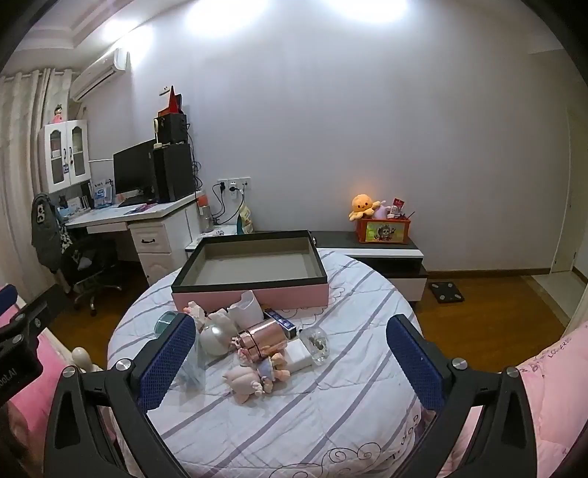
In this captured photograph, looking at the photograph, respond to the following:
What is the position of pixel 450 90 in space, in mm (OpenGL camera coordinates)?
(1145, 1109, -1109)

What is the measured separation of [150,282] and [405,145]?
6.435 feet

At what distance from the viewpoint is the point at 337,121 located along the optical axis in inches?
52.66

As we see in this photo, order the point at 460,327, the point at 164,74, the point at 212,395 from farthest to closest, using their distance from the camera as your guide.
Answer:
1. the point at 164,74
2. the point at 460,327
3. the point at 212,395

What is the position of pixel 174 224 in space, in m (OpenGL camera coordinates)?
(-0.718, 0.097, -1.244)

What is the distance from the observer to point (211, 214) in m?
1.641

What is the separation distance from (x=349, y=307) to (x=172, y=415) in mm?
332

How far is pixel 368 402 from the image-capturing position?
0.686ft

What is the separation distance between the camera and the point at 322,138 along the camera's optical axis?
4.569 ft

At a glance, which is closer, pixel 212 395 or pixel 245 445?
pixel 245 445

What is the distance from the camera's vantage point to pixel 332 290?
1.432 ft

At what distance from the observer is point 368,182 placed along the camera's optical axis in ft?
4.799

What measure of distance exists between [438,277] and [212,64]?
8.056 ft

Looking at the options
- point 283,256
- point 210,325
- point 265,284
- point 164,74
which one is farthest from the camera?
point 164,74

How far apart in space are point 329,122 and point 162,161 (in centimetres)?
109.0

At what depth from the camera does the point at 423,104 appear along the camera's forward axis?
1199 millimetres

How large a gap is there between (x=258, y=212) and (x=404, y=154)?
111.7 cm

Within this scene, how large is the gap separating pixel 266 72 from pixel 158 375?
168.4cm

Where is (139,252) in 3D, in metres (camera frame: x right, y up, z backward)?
(-0.993, -0.075, -1.225)

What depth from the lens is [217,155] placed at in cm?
149.6

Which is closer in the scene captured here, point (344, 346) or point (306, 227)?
point (344, 346)

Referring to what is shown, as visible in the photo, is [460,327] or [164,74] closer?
[460,327]

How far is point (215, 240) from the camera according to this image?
57.8 cm
